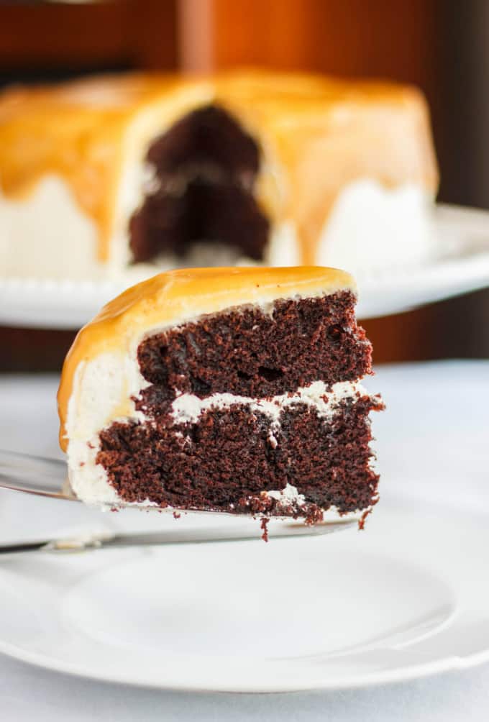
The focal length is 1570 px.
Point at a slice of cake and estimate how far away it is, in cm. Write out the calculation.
Location: (223, 396)
Edge pixels: (58, 403), (377, 396)
Size in pixels = √((377 - 58)² + (403 - 396)²) = 319 px
True size ≈ 10.4 cm
Depth = focal length · true size / size in pixels = 1570 · 10.4 / 319 = 51.2 cm
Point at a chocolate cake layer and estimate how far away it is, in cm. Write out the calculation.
Location: (247, 459)
Edge pixels: (97, 462), (369, 457)
Size in pixels = √((369 - 97)² + (462 - 457)²) = 272 px
True size ≈ 9.1 cm
Depth = focal length · true size / size in pixels = 1570 · 9.1 / 272 = 52.5 cm
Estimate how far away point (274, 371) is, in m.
0.518
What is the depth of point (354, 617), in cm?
46.6
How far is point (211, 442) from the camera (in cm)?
52.2
